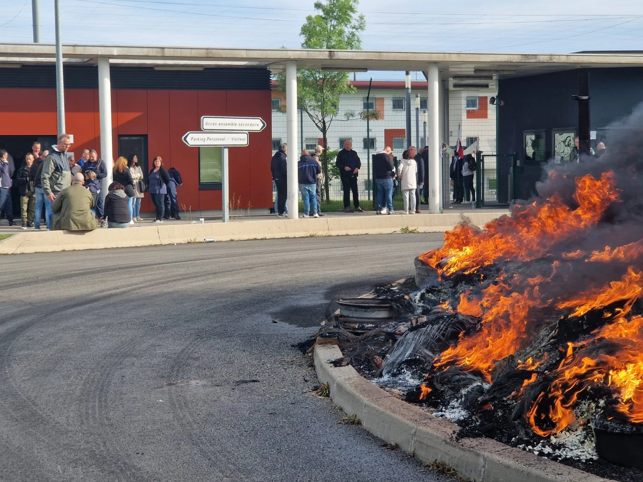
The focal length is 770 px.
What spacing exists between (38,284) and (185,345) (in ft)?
14.9

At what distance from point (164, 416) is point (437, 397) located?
1.90m

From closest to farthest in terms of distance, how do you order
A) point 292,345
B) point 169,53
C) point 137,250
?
point 292,345 → point 137,250 → point 169,53

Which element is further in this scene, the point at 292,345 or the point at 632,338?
the point at 292,345

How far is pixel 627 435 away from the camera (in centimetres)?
411

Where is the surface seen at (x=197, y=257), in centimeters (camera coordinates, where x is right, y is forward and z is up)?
(-229, 1425, -30)

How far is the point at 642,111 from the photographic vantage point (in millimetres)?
6207

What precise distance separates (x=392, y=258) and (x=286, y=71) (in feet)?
29.0

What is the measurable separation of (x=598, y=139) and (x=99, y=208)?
48.0 ft

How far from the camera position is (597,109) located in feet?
78.9

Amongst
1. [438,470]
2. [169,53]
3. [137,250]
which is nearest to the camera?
[438,470]

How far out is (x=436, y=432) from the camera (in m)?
4.43

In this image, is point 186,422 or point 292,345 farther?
point 292,345

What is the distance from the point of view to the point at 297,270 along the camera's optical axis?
12492 mm

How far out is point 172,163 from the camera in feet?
73.6

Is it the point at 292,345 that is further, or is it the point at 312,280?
the point at 312,280

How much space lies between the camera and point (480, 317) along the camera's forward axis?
20.5 feet

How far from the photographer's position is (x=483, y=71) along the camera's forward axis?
23312 millimetres

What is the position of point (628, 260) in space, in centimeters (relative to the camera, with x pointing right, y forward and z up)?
(207, 520, -13)

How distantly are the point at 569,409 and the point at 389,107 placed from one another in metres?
46.4

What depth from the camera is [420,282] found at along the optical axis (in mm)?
9055

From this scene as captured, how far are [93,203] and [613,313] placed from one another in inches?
508

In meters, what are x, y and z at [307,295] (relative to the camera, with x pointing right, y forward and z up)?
(-0.19, 10.21, -0.72)
